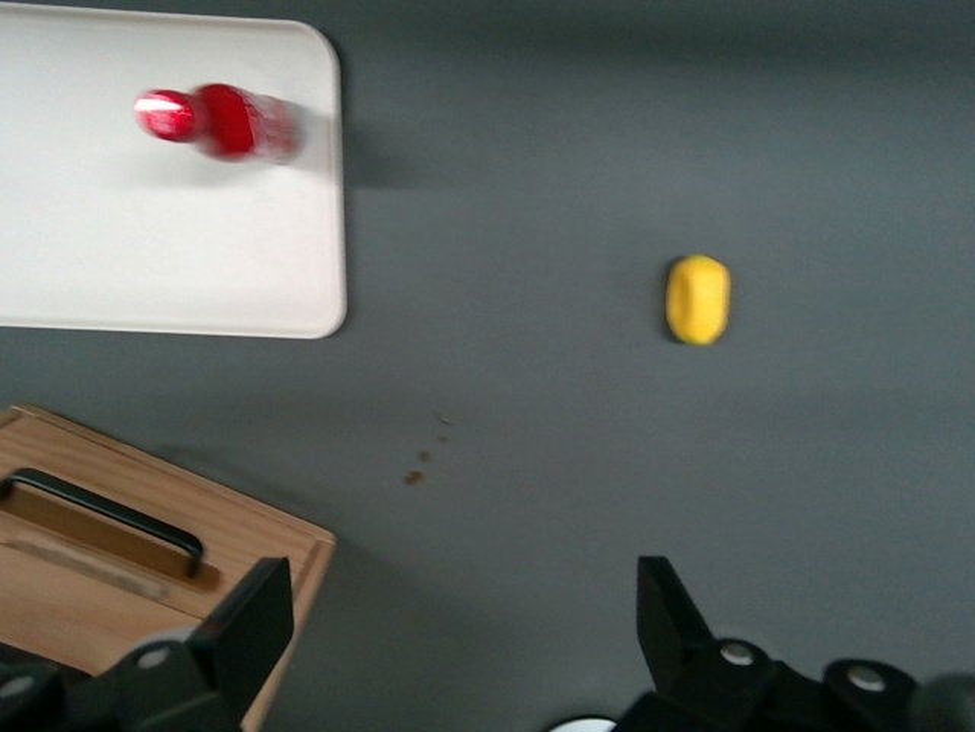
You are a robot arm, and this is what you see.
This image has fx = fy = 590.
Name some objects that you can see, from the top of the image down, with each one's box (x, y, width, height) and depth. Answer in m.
- white tray: [0, 3, 346, 336], 0.526 m
- red bottle: [134, 84, 165, 78], 0.381 m
- yellow object: [666, 255, 64, 90], 0.512 m
- wooden box: [0, 407, 335, 325], 0.438 m

